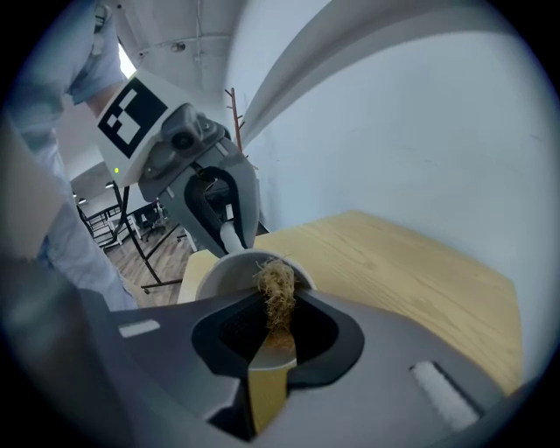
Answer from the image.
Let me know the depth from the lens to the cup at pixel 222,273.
10.6 cm
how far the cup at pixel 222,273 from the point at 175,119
13.0 cm
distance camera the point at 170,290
99.0 cm
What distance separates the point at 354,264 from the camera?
24.1 cm
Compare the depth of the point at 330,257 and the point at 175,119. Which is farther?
the point at 330,257
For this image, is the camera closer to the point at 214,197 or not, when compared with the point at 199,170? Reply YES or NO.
NO
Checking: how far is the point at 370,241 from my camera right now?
29.8 cm
